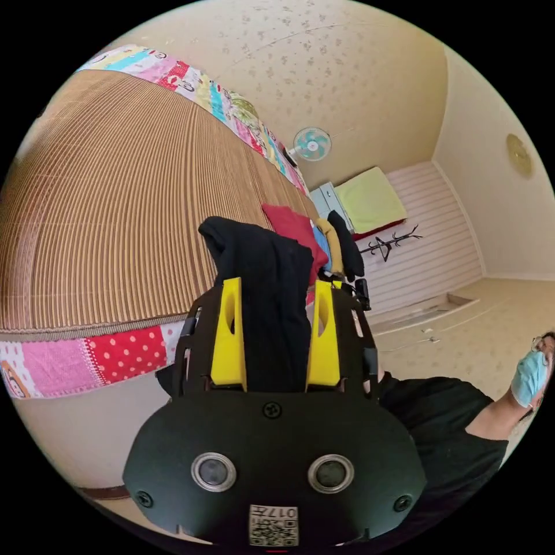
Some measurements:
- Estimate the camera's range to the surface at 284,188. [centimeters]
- 90.0 cm
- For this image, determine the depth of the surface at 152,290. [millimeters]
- 196 mm
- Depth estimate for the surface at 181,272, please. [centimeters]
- 24.6 cm
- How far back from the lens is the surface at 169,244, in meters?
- 0.238 m
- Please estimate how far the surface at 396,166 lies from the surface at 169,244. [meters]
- 3.415 m
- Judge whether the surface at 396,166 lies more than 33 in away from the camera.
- yes
